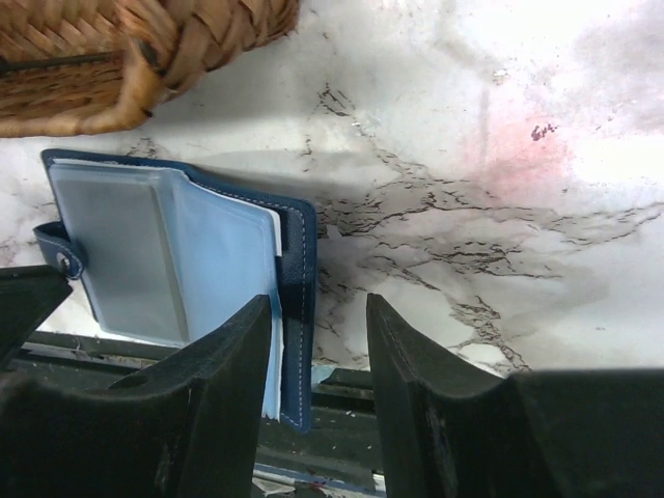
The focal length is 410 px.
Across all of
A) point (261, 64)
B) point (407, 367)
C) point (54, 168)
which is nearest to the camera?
point (407, 367)

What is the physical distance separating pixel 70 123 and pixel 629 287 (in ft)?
0.567

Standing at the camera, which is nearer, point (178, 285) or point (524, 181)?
point (524, 181)

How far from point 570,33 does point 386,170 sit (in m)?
0.067

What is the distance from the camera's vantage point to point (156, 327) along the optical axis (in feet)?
0.699

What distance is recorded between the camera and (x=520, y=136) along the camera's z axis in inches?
5.11

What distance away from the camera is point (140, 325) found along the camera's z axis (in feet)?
0.709

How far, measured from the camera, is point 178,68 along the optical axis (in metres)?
0.084

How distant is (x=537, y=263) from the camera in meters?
0.146

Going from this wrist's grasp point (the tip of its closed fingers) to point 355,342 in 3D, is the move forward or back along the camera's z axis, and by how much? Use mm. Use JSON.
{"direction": "forward", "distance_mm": 41}

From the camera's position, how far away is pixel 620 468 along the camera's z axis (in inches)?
1.14

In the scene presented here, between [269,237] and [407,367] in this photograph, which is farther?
[269,237]

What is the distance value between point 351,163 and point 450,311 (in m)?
0.072

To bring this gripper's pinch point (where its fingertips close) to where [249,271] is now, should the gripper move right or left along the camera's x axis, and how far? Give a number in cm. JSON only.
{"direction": "left", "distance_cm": 2.8}

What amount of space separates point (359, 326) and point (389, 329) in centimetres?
8.1

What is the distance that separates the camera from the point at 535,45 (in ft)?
0.386

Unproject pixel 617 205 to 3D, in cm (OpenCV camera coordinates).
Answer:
(9.1, -1.5, 12.9)

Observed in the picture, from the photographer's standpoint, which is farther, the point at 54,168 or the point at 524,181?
the point at 54,168

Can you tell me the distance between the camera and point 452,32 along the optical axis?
0.123m

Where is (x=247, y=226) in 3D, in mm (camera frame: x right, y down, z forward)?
(-33, -9, 156)

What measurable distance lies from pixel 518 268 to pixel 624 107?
2.37 inches

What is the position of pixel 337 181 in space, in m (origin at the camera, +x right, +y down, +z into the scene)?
(0.001, -0.027, 0.157)

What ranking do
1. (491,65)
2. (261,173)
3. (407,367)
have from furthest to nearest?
(261,173)
(491,65)
(407,367)

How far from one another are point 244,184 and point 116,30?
0.247ft

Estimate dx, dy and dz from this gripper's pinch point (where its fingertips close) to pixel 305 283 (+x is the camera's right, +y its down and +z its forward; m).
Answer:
(-0.005, -0.008, 0.002)

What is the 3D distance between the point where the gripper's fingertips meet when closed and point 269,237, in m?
0.031

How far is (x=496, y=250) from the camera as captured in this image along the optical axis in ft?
0.488
